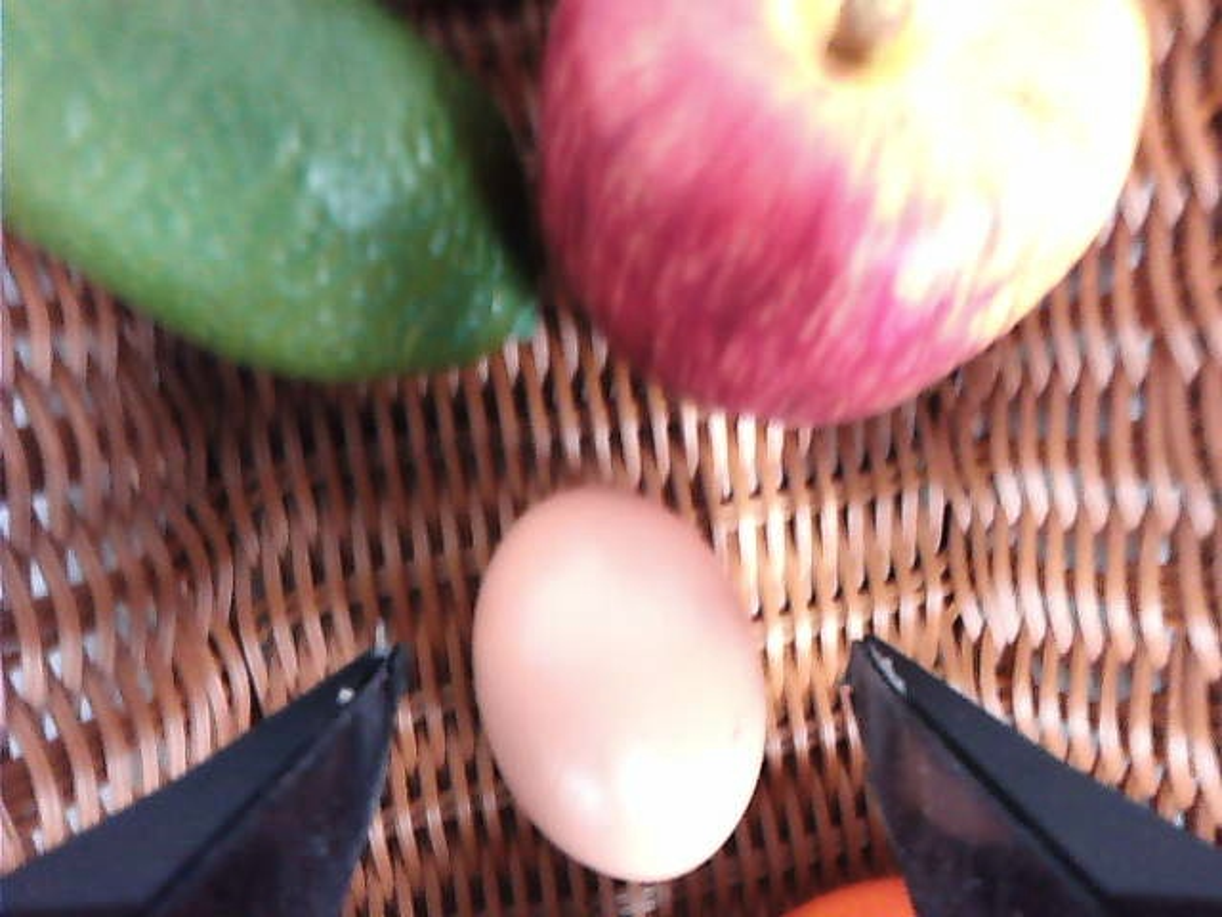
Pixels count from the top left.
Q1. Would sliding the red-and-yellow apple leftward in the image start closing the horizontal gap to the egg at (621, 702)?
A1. yes

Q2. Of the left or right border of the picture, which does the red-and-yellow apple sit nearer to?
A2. right

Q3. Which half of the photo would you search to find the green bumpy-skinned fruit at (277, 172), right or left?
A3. left

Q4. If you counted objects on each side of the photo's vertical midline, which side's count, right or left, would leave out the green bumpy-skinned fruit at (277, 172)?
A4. right

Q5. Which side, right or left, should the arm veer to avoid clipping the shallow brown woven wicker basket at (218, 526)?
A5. right

